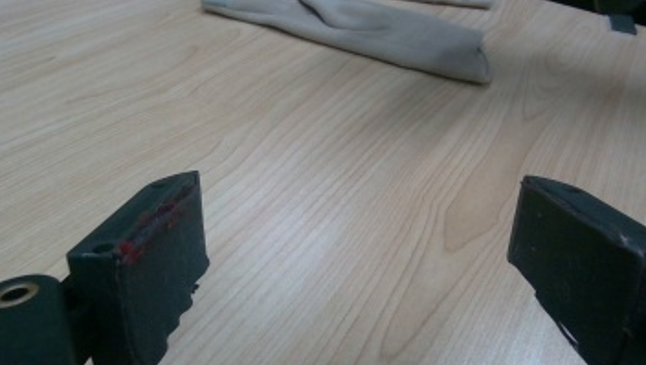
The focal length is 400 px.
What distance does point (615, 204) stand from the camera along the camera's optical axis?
0.203 meters

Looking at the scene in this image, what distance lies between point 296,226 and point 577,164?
0.542 ft

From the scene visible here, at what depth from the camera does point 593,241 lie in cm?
7.4

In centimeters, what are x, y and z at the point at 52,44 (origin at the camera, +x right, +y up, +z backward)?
(-19.4, 9.9, -28.3)

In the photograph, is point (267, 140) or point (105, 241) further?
point (267, 140)

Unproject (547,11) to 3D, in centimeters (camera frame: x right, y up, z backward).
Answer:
(22.2, 16.8, -39.1)

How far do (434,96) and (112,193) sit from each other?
20.0 centimetres

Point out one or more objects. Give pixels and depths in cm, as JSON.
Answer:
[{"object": "gloves", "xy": [364, 22], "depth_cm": 32.0}]

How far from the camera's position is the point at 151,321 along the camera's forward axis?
0.234 feet

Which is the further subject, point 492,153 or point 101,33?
point 101,33

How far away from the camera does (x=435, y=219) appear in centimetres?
18.8

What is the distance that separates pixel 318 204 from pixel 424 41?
0.193m

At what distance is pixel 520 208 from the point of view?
9.6 cm

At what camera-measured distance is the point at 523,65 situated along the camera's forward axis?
307mm

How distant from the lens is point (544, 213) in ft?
0.287

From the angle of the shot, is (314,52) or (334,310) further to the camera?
(314,52)

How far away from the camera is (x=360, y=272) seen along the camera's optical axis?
0.165 meters

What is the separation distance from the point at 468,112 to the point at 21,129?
262 millimetres
